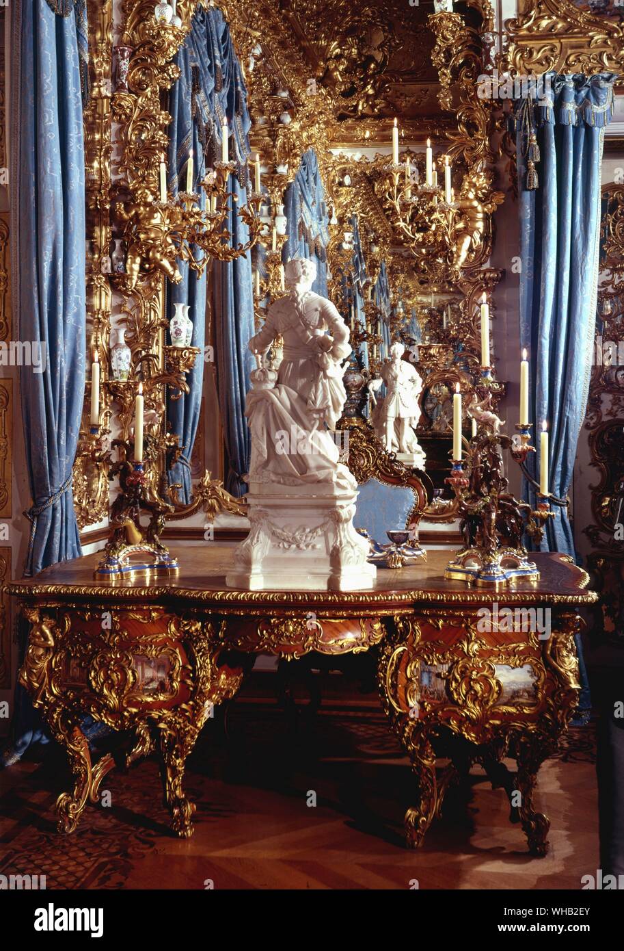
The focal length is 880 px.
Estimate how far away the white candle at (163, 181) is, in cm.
519.1
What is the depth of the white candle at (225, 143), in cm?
487.1
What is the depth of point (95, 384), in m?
3.684
